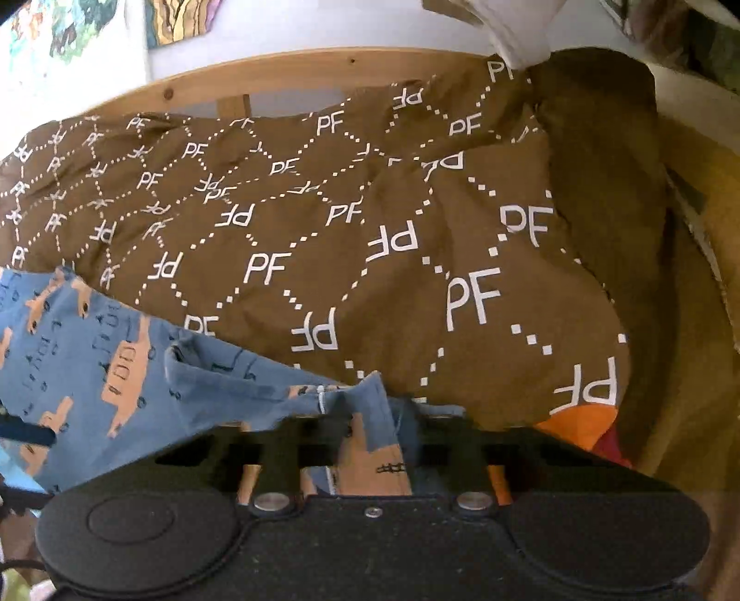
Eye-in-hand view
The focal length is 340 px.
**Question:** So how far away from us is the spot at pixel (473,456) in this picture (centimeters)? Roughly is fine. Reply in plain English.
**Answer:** It's about 7 centimetres away.

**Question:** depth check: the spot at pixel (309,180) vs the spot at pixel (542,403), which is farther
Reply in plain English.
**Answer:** The spot at pixel (309,180) is the farther one.

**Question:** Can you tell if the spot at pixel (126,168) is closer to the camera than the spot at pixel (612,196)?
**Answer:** no

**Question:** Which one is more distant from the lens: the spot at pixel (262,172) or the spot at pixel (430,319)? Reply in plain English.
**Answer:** It's the spot at pixel (262,172).

